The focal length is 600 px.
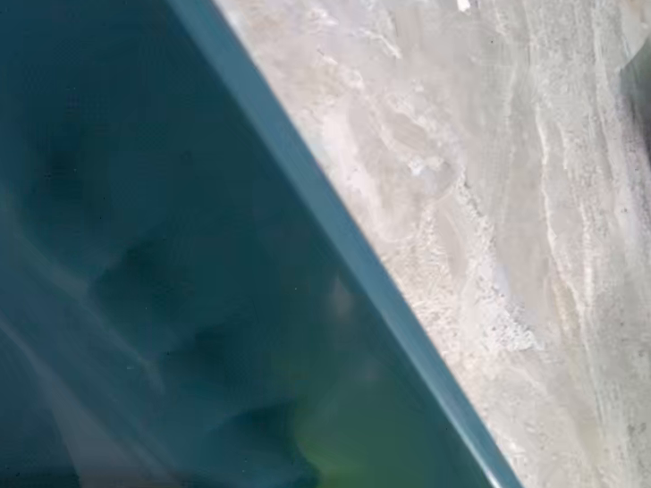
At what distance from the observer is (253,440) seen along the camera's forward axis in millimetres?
137

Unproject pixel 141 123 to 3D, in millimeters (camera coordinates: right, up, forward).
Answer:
(-30, 17, 102)

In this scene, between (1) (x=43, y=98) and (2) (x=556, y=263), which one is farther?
(2) (x=556, y=263)

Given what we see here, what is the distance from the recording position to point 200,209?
0.350ft

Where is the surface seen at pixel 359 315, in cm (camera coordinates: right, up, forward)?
(0.6, -1.2, 10.4)

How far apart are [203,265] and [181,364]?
30 mm

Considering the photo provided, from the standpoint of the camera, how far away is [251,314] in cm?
11.5

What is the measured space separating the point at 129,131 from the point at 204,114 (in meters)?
0.016

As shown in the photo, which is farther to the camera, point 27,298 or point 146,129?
point 27,298

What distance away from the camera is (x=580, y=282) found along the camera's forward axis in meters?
0.280

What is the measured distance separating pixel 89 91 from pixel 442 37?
0.177 meters

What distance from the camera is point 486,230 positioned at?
0.242 metres

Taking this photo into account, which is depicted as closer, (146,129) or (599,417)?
(146,129)

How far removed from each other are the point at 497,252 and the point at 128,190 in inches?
6.70

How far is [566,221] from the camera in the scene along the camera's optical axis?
28.3 cm

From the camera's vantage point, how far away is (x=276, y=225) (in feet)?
0.335

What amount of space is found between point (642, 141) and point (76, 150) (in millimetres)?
328

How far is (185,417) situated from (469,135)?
16.3 centimetres

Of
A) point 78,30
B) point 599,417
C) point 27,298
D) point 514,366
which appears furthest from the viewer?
point 599,417

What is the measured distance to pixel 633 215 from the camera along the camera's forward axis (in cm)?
32.8

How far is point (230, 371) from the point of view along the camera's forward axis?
0.128 metres

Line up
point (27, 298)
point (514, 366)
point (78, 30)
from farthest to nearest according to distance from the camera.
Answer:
point (514, 366)
point (27, 298)
point (78, 30)

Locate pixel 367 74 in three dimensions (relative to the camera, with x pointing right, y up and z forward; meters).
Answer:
(0.015, 0.052, 0.218)
